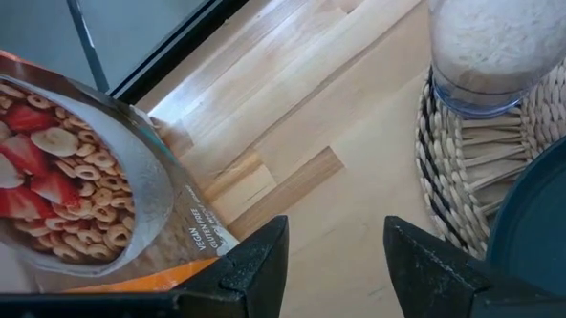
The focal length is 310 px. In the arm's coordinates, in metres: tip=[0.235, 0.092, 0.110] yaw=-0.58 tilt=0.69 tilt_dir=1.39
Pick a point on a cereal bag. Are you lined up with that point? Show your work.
Cereal bag: at (77, 181)
Spot straight below the gripper: (374, 246)
Gap right in the image ~ -0.164 m
Gap up in the image ~ 0.036 m
Image right, in the arm's axes = (cos(yaw), sin(yaw)) = (cos(-0.58), sin(-0.58)) = (0.836, -0.548)
Image up, in the arm's axes = (-sin(yaw), cos(yaw)) = (0.548, 0.836)
Move = gap right * image right + gap up * image up = -0.164 * (0.836, -0.548) + 0.036 * (0.548, 0.836) = (-0.117, 0.120) m
Goal = tip + move = (0.235, 0.092) + (-0.117, 0.120) = (0.118, 0.212) m
Length of the move = sqrt((-0.117)**2 + 0.120**2) = 0.168 m
Lined up (within 0.02 m)? 0.168 >= 0.02, so no
